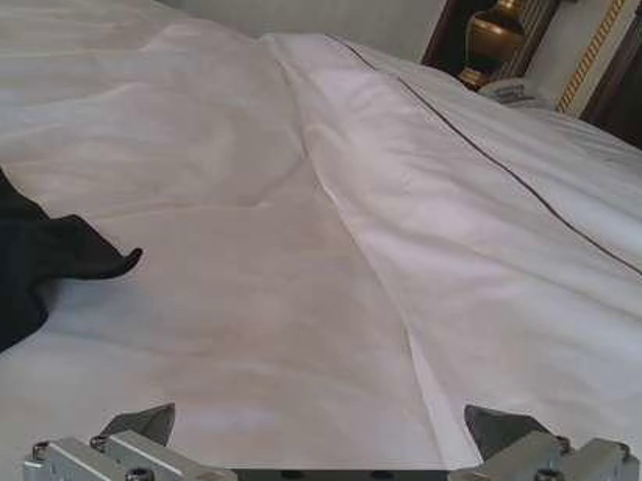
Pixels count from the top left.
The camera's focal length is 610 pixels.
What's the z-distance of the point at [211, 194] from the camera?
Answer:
49.5 cm.
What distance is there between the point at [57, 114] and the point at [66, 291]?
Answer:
28.8 cm.
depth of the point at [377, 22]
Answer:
347.1 cm.
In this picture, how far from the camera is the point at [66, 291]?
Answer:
30.9 cm.
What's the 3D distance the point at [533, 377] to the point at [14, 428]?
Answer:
24.1 cm.
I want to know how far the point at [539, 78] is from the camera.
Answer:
235.0 cm.
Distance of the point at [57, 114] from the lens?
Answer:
53.9 cm.
